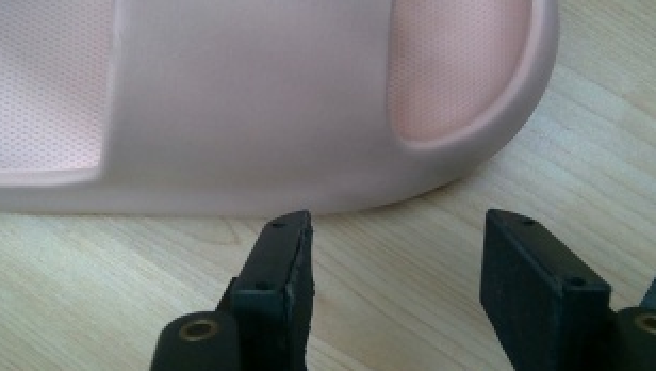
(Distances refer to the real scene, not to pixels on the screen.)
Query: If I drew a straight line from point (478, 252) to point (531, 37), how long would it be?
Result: About 7.9 cm.
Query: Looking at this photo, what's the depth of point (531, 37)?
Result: About 14.6 cm.
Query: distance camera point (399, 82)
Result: About 16.0 cm.
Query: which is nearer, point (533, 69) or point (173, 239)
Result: Point (533, 69).
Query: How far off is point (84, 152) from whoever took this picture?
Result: About 16.5 cm.
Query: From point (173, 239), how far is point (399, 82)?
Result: About 10.6 cm.
